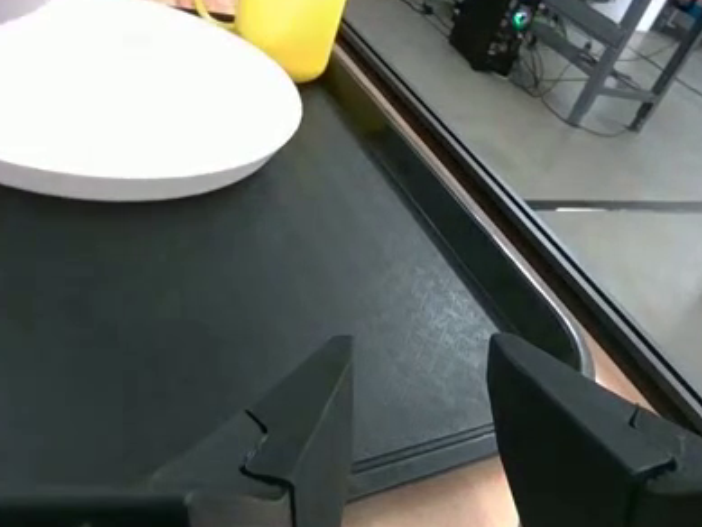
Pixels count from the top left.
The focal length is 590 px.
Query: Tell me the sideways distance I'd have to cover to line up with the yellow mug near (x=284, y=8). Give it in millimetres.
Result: left 84 mm
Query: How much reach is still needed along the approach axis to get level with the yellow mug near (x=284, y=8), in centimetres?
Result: roughly 40.1 cm
